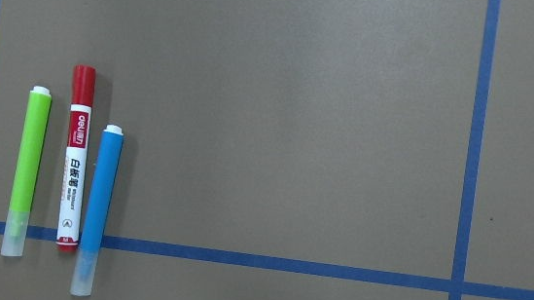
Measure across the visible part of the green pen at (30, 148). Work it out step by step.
True span ≈ 13.3 cm
Endpoints: (11, 256), (42, 87)
Apparent span = √((42 - 11)² + (256 - 87)²) = 172 px
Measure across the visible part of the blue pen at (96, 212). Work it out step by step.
True span ≈ 13.4 cm
Endpoints: (79, 295), (115, 125)
Apparent span = √((115 - 79)² + (295 - 125)²) = 174 px
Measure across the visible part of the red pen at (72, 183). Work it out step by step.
True span ≈ 14.3 cm
Endpoints: (66, 250), (85, 65)
Apparent span = √((85 - 66)² + (250 - 65)²) = 186 px
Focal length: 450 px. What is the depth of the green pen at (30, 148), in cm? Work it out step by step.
Distance from the camera = focal length · true span / apparent span = 450 · 13.3 / 172 = 34.8 cm
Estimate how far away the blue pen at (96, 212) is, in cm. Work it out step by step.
Distance from the camera = focal length · true span / apparent span = 450 · 13.4 / 174 = 34.7 cm
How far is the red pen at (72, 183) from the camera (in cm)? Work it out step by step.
Distance from the camera = focal length · true span / apparent span = 450 · 14.3 / 186 = 34.6 cm
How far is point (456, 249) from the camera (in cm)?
35.7
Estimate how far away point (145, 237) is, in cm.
35.7
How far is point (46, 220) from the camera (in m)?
0.358
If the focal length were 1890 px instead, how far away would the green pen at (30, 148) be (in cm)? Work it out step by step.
Distance from the camera = focal length · true span / apparent span = 1890 · 13.3 / 172 = 146.1 cm
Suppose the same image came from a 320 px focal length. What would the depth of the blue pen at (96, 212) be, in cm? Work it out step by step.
Distance from the camera = focal length · true span / apparent span = 320 · 13.4 / 174 = 24.6 cm
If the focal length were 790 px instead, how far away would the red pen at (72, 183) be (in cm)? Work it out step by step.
Distance from the camera = focal length · true span / apparent span = 790 · 14.3 / 186 = 60.7 cm
